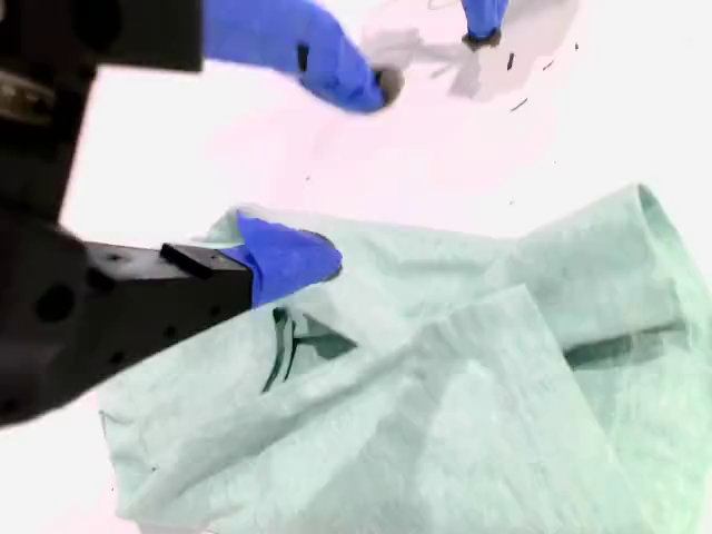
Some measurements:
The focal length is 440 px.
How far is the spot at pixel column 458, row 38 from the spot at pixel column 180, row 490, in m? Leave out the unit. 0.232
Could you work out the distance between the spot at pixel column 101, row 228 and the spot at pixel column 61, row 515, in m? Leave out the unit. 0.195
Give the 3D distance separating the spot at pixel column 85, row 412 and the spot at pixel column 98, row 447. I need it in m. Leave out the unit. 0.027
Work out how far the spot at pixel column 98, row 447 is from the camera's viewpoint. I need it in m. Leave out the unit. 0.197
